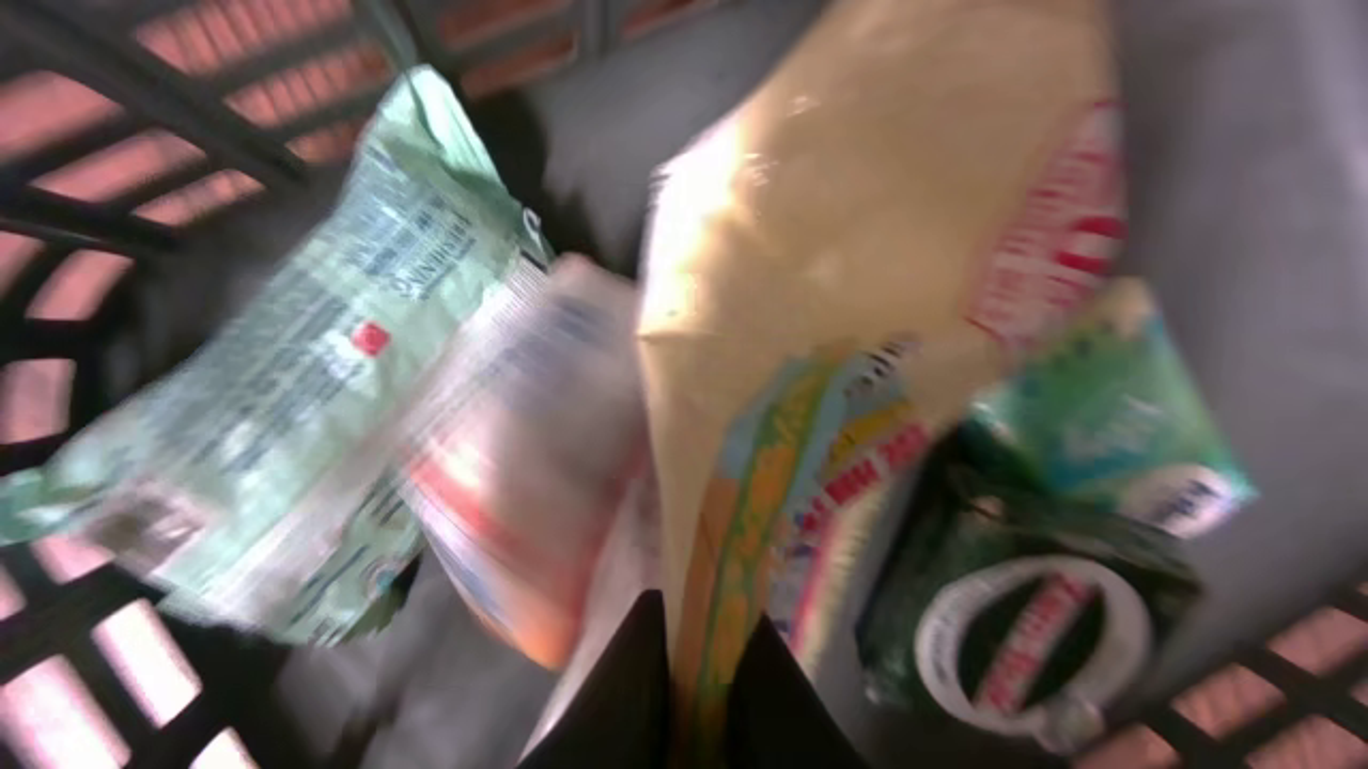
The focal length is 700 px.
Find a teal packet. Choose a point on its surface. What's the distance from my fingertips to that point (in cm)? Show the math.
Where the fingertips would meet: at (680, 630), depth ≈ 9.5 cm
Teal packet: at (225, 481), depth ≈ 12.9 cm
Ahead = object depth - fingertip depth = 12.9 - 9.5 = 3.4 cm
Right of the fingertips ≈ -8.6 cm
Down from the fingertips ≈ -1.6 cm
Straight-line distance = sqrt(ahead^2 + right^2 + down^2) = sqrt(3.4^2 + (-8.6)^2 + (-1.6)^2) = 9.4 cm
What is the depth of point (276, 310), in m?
0.126
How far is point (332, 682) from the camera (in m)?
0.177
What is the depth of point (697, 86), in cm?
17.7
